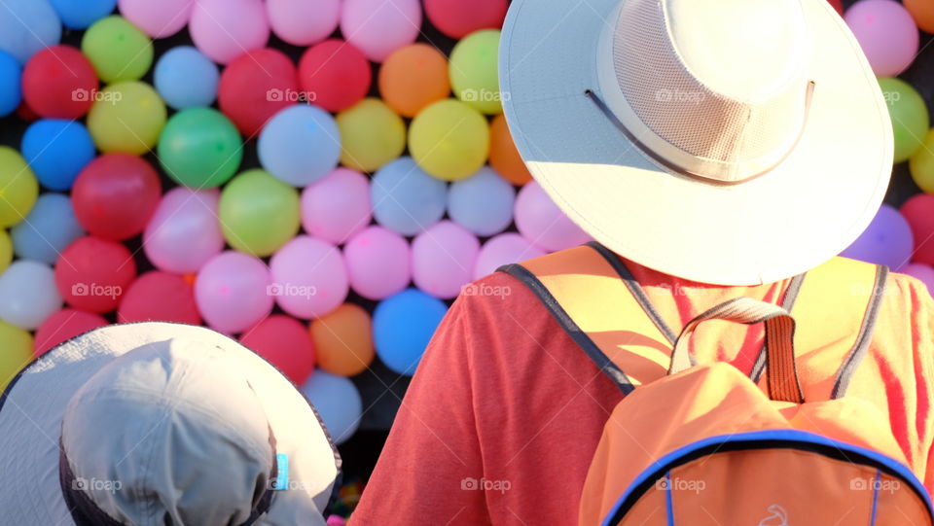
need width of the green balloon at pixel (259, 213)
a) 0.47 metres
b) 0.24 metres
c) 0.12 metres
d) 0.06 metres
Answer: c)
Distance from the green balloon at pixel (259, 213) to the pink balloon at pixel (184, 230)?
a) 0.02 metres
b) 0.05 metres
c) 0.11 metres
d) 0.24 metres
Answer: c)
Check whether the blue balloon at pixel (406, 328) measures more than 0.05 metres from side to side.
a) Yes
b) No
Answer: a)
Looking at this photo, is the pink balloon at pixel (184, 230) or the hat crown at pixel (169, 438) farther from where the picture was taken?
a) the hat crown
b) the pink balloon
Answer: b)
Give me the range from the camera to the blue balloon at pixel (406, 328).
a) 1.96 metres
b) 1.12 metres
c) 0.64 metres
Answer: a)
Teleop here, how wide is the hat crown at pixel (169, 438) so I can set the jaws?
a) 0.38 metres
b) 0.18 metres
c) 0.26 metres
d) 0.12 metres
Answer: b)
